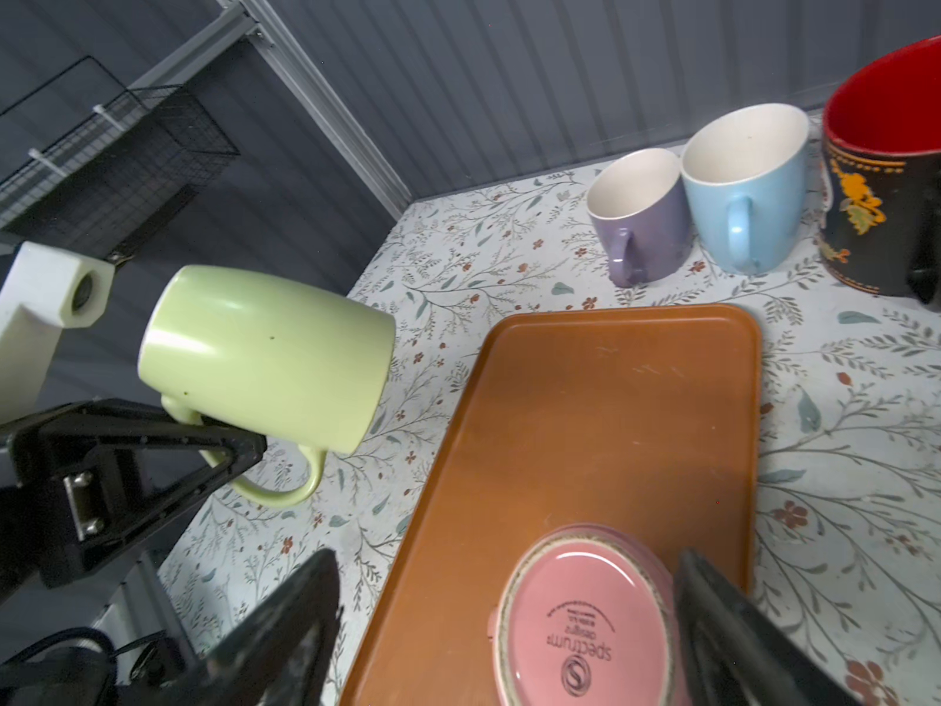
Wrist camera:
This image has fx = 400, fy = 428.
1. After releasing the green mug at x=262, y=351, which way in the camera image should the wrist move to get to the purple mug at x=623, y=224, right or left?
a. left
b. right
b. right
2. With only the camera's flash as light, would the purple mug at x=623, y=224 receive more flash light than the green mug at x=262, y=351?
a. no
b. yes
a. no
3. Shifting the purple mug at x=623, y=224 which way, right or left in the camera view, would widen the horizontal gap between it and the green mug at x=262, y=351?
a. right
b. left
a. right
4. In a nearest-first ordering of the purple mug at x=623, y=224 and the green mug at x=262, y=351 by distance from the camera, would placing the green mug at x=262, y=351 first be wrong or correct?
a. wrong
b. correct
b. correct
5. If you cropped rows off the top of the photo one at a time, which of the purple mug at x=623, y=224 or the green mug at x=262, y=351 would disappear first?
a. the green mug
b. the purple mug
b. the purple mug
